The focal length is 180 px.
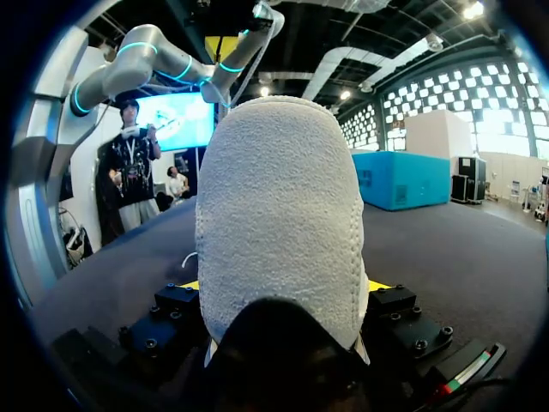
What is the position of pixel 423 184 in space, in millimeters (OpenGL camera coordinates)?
(365, 70, -377)

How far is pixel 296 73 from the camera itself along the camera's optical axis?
4.95 m

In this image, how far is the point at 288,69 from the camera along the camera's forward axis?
4.94m

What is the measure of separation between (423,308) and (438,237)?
0.593 feet

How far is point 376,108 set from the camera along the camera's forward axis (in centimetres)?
554.4

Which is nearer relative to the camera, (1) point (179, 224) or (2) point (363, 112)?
(1) point (179, 224)

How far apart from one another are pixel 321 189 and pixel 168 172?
4.28 metres

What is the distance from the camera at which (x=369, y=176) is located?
0.44 m

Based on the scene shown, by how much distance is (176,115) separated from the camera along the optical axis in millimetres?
1431

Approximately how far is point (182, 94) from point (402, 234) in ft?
7.07

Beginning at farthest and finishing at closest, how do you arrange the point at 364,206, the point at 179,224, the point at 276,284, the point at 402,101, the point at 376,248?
the point at 402,101 > the point at 364,206 > the point at 179,224 > the point at 376,248 > the point at 276,284

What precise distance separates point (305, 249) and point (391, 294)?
2.29 inches

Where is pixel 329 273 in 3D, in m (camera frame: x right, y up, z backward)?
(0.014, -0.020, -0.054)

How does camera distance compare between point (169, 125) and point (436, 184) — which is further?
point (169, 125)

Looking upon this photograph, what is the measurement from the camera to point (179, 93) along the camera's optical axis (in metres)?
1.38

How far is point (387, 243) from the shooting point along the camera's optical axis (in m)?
0.23

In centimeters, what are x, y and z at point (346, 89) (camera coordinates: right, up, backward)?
(242.0, 484.9, -574.1)

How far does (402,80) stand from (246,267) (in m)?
7.21

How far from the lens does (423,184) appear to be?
1.236 ft

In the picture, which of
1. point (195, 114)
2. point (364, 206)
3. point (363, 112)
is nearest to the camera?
point (364, 206)

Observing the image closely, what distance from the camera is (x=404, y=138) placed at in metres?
4.64

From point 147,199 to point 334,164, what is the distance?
1735mm

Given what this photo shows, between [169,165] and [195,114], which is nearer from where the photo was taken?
[195,114]
